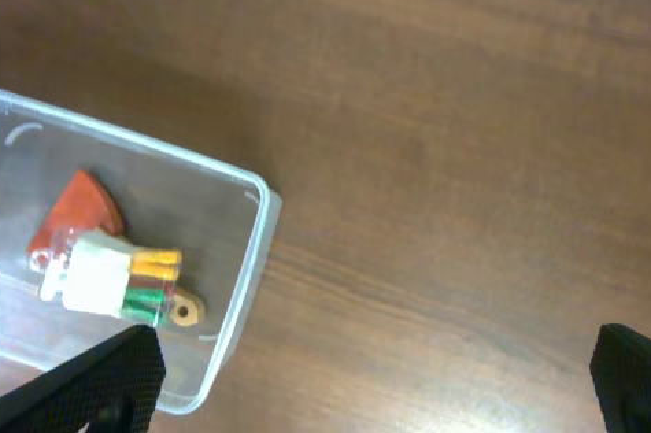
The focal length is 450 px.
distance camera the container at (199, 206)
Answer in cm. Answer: About 42.9 centimeters.
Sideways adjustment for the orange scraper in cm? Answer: Left: 27.6 centimeters.
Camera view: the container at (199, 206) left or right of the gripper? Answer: Left.
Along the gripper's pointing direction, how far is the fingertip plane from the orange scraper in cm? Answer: About 29.9 centimeters.
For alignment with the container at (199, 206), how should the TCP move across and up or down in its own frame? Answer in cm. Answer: Left: 16.7 centimeters, down: 12.6 centimeters.
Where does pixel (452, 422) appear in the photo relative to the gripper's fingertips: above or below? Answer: Below.
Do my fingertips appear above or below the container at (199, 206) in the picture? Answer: Below.
